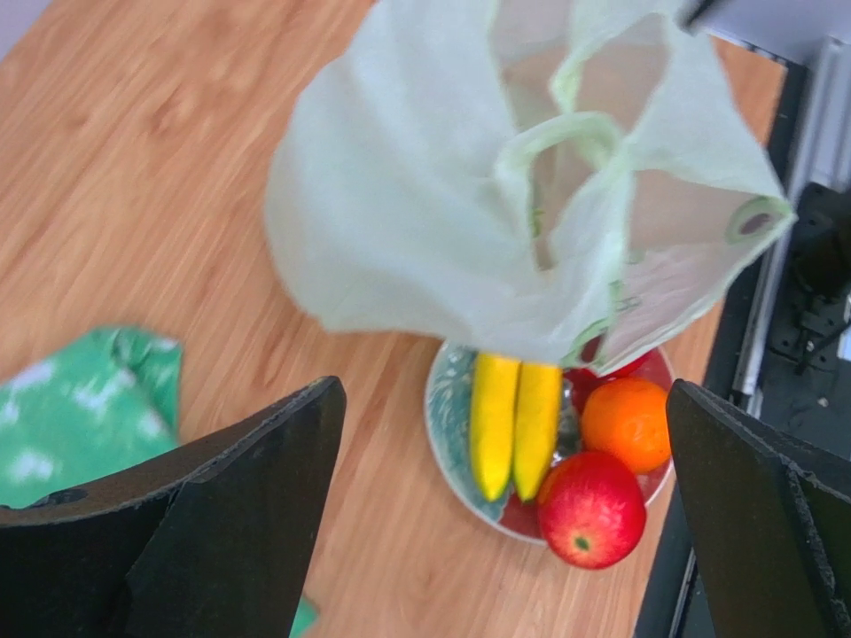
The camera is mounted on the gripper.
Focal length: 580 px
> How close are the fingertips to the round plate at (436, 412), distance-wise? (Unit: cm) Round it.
32 centimeters
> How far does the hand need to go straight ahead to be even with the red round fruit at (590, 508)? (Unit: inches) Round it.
3 inches
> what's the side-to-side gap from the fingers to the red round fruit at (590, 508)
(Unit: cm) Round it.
right: 6 centimeters
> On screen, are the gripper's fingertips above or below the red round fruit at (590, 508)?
above
